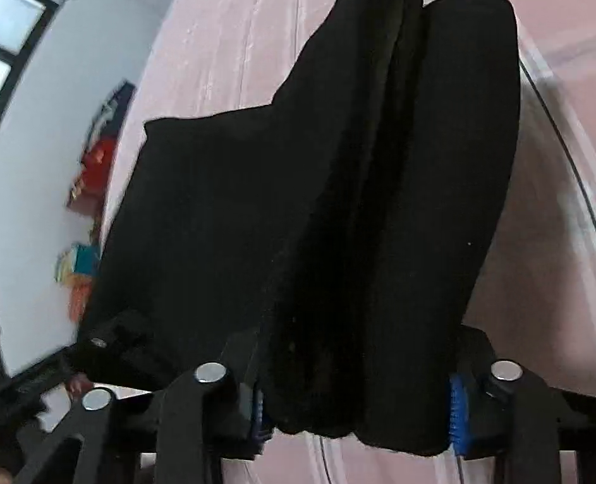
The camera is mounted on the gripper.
Is the spot at pixel x=558, y=35 at a shallower depth than the spot at pixel x=76, y=225?
a. No
b. Yes
-> b
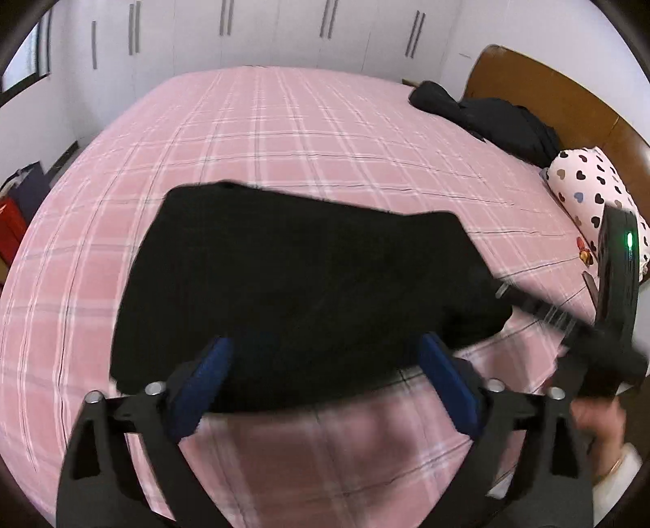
Is the spot at pixel x=420, y=205 at a shallower depth than the spot at pixel x=205, y=323?
a. No
b. Yes
-> a
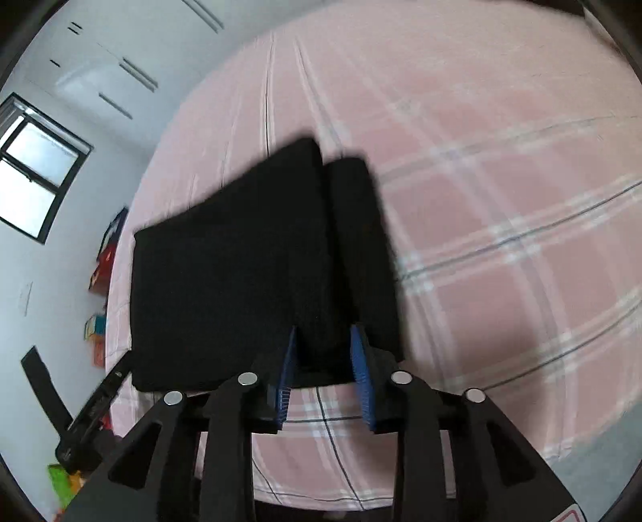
Is the spot at pixel x=118, y=231 at a shallower depth than the spot at pixel x=120, y=171?
a. Yes
b. No
-> a
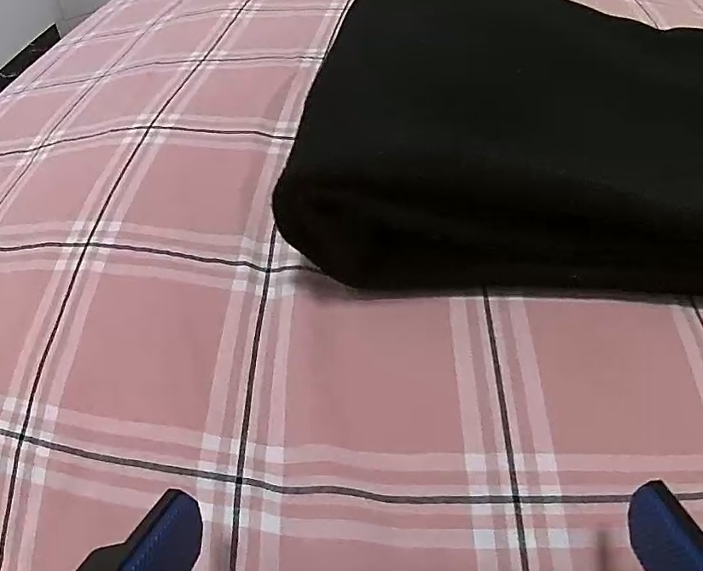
Is the spot at pixel x=399, y=545 at a shallower depth than the spot at pixel x=95, y=150?
a. Yes
b. No
-> a
